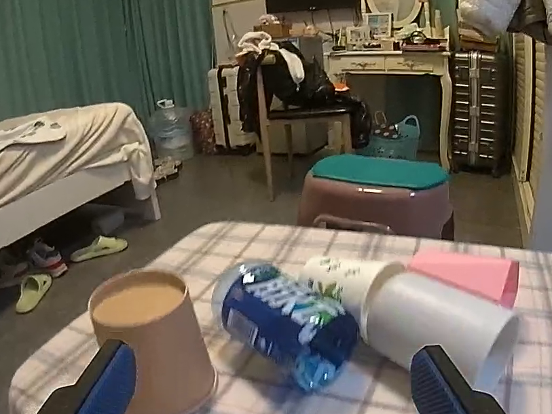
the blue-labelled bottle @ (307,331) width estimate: 6 cm
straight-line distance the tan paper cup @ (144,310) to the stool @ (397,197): 64 cm
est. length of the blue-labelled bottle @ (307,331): 12 cm
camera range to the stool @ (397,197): 81 cm
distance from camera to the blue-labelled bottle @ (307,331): 27 cm
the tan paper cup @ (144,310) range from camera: 27 cm
